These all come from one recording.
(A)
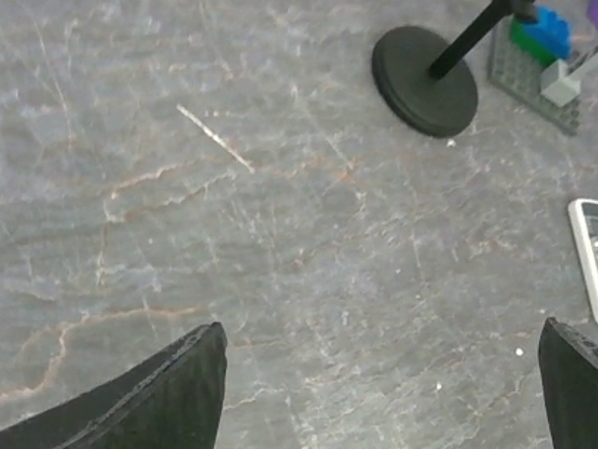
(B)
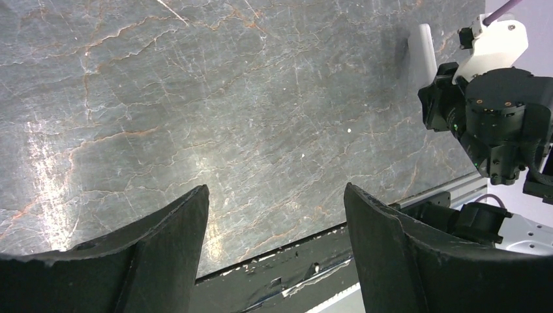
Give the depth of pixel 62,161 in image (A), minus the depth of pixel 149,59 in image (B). 5.6 inches.
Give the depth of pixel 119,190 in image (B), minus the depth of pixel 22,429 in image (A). 7.4 inches.
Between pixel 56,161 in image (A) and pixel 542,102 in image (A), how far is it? 19.3 inches.
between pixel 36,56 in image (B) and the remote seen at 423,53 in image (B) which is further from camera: The remote seen at 423,53 in image (B).
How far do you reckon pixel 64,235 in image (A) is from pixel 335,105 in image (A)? 9.6 inches.
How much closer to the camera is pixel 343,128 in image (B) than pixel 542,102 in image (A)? 8.9 inches.
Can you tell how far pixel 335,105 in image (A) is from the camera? 21.4 inches.
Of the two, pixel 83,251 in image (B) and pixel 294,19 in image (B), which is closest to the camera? Pixel 83,251 in image (B).
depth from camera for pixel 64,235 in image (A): 16.1 inches.
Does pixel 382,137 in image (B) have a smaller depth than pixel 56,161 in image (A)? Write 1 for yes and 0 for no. 0
